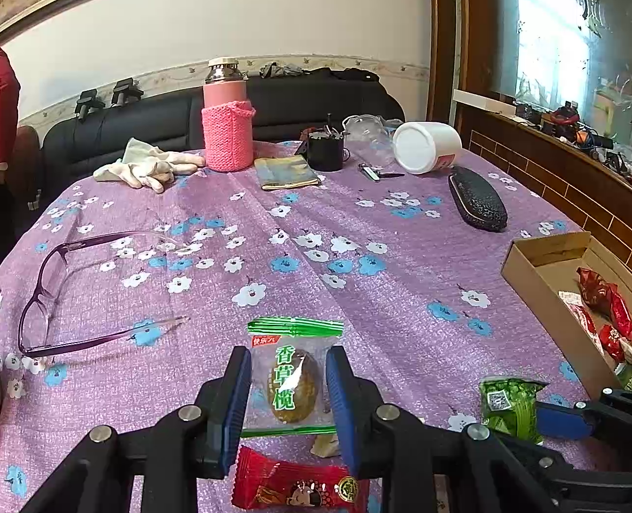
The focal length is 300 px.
Is the camera closer to the surface at x=302, y=322 than to the surface at x=45, y=341? Yes
Please report the distance between the lens and the surface at x=141, y=405. In meters, please. 0.148
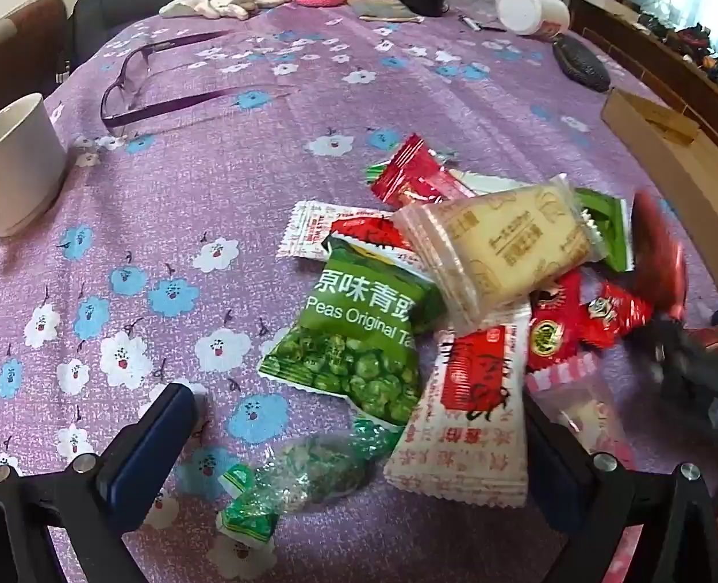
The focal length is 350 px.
Is the camera closer to the surface at x=249, y=219 than to the surface at x=521, y=557? No
Please report the distance between the lens and the surface at x=401, y=46. In meters, please. 0.285
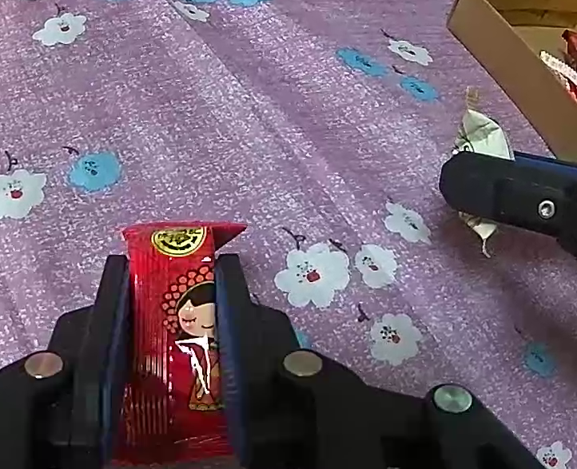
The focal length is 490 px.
Is the camera closer to the surface at x=169, y=13 than to the surface at x=535, y=394? No
Please report the distance between the lens and the surface at x=263, y=232. In meters, please. 0.176
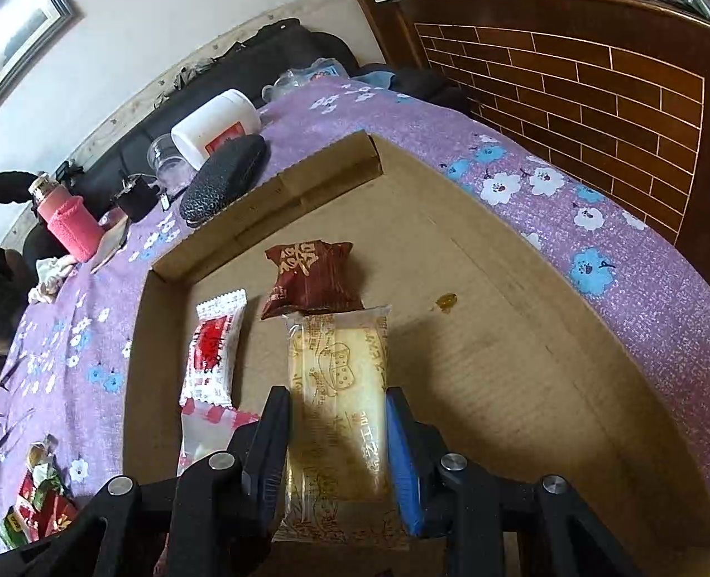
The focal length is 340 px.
Is the camera closer to the surface at x=409, y=52 than to the surface at x=416, y=121? No
Please report the distance between the lens and the surface at x=220, y=91. In meters, please. 1.189
